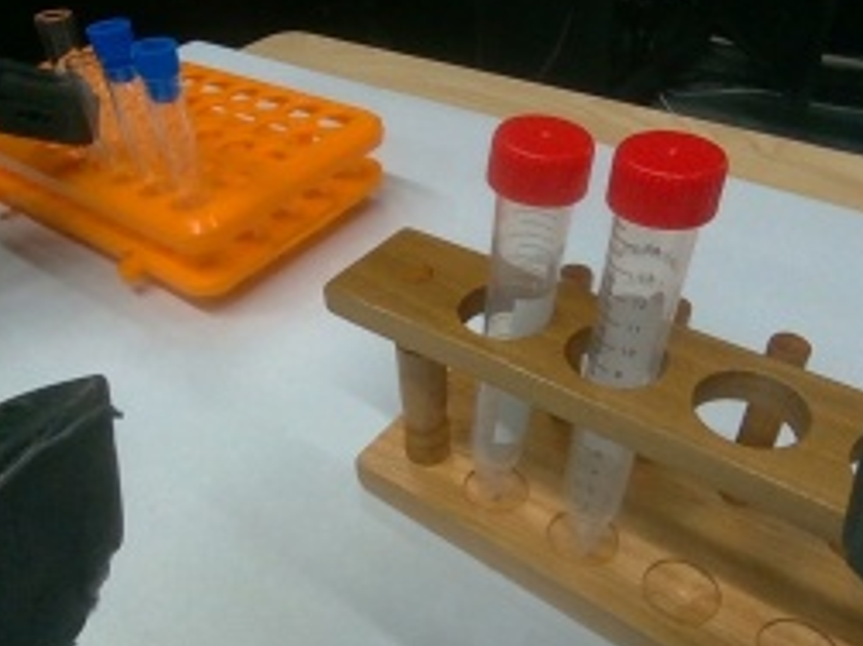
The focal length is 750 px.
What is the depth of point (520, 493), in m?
0.228
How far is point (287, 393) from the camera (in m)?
0.293
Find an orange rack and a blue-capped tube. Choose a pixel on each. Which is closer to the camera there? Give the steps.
Orange rack: at (287, 142), depth ≈ 35.5 cm
Blue-capped tube: at (156, 49), depth ≈ 27.4 cm
Compare the depths: 27.4 < 35.5
Closer to the camera: blue-capped tube
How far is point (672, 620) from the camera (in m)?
0.194
